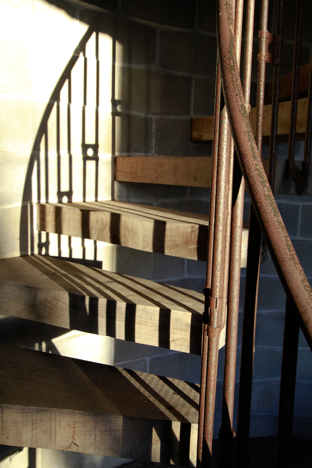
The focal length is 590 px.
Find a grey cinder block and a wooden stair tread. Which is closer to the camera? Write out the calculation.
Grey cinder block: pixel (153, 92), depth ≈ 265.6 cm
Wooden stair tread: pixel (130, 226), depth ≈ 195.5 cm
Compare the depths: 195.5 < 265.6
Closer to the camera: wooden stair tread
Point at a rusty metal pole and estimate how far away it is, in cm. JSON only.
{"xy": [215, 289], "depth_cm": 158.0}
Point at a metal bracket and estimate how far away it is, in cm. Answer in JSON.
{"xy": [267, 42], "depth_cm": 181.3}
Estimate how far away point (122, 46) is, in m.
2.51
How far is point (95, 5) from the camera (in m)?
2.39
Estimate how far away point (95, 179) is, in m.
2.51
